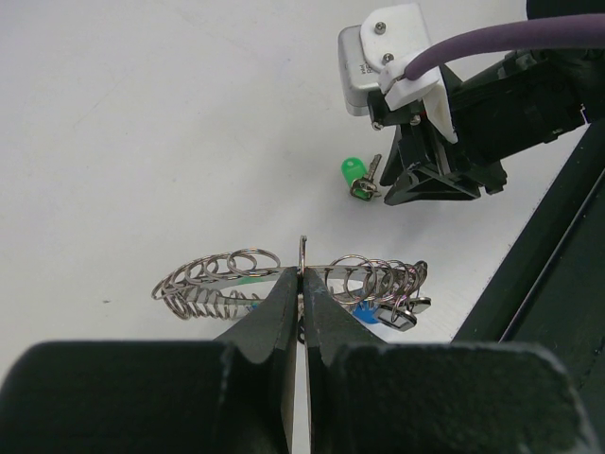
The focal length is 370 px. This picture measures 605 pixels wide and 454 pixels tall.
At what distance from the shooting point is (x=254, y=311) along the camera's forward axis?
0.322ft

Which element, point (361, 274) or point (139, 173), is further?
point (139, 173)

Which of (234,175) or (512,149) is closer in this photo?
(512,149)

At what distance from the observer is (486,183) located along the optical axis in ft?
0.797

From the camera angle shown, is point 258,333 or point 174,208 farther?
point 174,208

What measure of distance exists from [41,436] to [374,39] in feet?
0.631

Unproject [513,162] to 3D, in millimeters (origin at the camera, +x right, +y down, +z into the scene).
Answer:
(206, -69, 361)

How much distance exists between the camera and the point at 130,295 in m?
0.344

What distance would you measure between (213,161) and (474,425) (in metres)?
0.377

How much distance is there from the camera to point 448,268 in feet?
1.093

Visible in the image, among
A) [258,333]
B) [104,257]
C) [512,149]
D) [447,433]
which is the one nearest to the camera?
[447,433]

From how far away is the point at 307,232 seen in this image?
35.1cm

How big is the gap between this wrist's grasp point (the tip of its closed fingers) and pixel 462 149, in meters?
0.131

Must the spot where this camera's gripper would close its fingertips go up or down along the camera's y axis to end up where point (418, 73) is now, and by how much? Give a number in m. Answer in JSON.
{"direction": "up", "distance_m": 0.087}

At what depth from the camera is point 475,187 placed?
269 millimetres

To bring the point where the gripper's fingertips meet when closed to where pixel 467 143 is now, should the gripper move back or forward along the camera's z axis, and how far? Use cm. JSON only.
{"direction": "forward", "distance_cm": 7.1}

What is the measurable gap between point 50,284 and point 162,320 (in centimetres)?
11.9

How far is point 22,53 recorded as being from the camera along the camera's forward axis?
0.440 metres

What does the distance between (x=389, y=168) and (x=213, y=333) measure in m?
0.210

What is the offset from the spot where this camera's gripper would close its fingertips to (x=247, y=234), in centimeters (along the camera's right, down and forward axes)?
(-5.3, -1.6, 20.5)

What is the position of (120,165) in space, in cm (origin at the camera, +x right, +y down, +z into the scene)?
(-19.2, -7.1, 38.6)

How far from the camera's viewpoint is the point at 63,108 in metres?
0.412

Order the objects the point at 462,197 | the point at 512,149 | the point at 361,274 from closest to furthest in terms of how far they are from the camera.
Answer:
the point at 361,274 < the point at 512,149 < the point at 462,197

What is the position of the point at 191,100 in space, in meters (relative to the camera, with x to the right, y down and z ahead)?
(-0.123, -0.145, 0.404)

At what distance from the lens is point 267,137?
0.384 meters

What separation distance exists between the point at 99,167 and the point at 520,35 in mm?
391

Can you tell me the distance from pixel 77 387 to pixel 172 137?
15.60 inches
